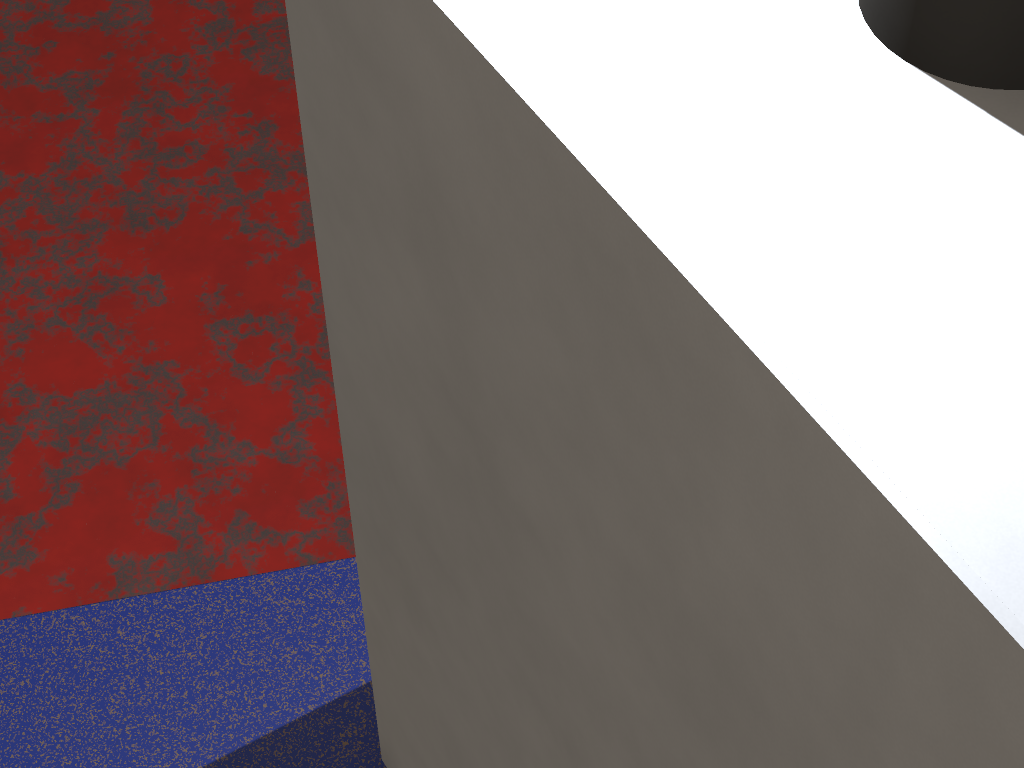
- What's the range from the camera to the spot at pixel (558, 295)?
- ~57.6 centimeters.
- The spot at pixel (161, 670) and the spot at pixel (256, 33): which is further from the camera?
- The spot at pixel (256, 33).
- What's the camera's distance to the spot at pixel (83, 650)?
- ~113.0 centimeters.
- how much deeper in the frame is the spot at pixel (406, 680) than the spot at pixel (819, 146)
- ~42.5 centimeters.
- Check: the spot at pixel (387, 691) nearer than 40 centimeters to camera? (Y/N)
- N.
- how far is it the spot at pixel (558, 295) to the spot at pixel (406, 680)
- ~41.6 centimeters.
